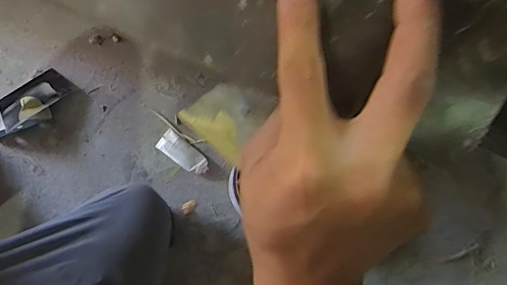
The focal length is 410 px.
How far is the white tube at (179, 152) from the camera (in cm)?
78.3
